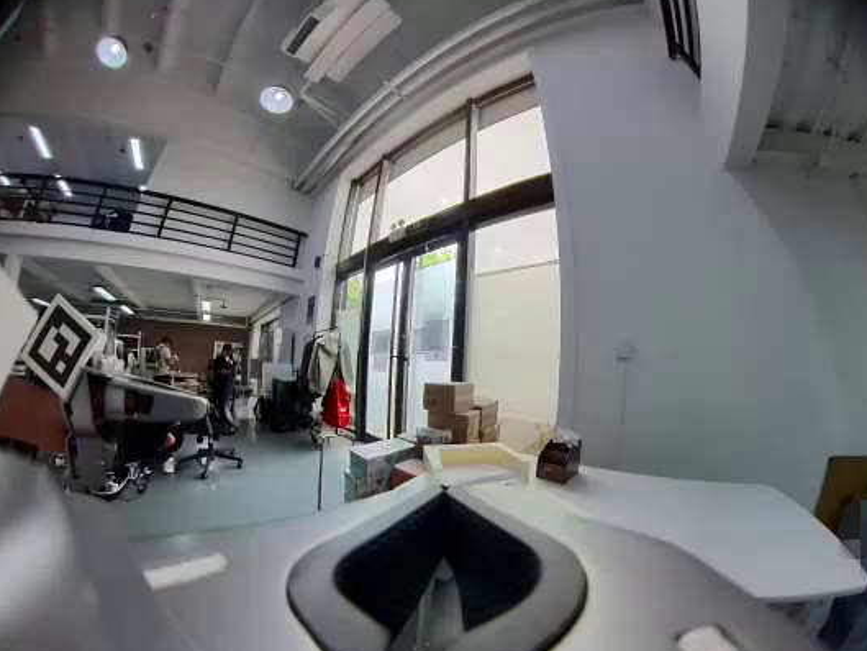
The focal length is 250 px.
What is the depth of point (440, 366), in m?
2.404
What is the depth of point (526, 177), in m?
1.849
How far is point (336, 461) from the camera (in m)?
2.415
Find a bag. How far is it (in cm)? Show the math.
Pixel: (338, 399)
Opposite edges: (335, 379), (335, 427)
Span in the image = 427 - 379 = 48 px
True span ≈ 57.0 cm
Depth = focal length × true span / span in the image = 250 × 57.0 / 48 = 296.9 cm
